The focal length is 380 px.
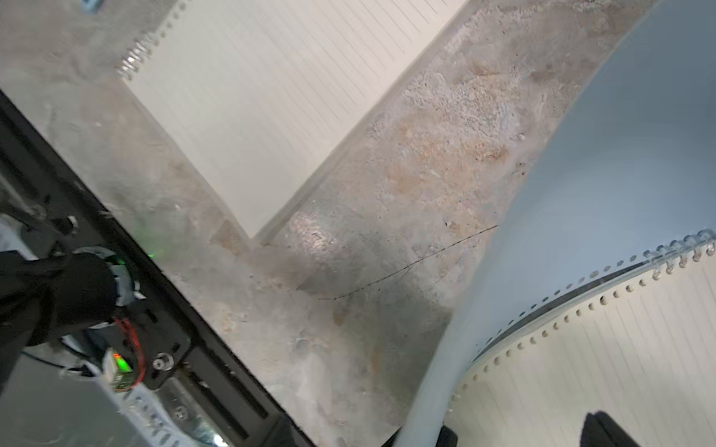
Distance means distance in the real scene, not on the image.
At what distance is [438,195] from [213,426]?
28.9cm

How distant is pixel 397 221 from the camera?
0.984ft

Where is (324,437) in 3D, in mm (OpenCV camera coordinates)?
(-26, 174, 340)

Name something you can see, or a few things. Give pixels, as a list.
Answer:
- blue cover (638, 180)

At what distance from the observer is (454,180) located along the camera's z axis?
28.1cm

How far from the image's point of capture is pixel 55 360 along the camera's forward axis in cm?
43.7

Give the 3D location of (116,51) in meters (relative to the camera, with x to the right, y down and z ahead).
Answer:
(-0.210, -0.145, 0.383)

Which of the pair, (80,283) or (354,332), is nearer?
(354,332)

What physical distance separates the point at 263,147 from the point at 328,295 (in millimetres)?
128

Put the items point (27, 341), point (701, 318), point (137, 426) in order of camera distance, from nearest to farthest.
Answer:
point (701, 318)
point (27, 341)
point (137, 426)

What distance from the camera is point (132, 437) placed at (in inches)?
16.28

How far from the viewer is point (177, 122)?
0.365 meters

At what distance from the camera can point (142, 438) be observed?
40.9cm

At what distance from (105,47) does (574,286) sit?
1.468ft

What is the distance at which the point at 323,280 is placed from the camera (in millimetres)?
328

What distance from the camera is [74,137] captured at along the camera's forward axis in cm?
40.9

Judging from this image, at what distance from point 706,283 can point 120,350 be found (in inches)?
19.09

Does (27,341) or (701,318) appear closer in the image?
(701,318)
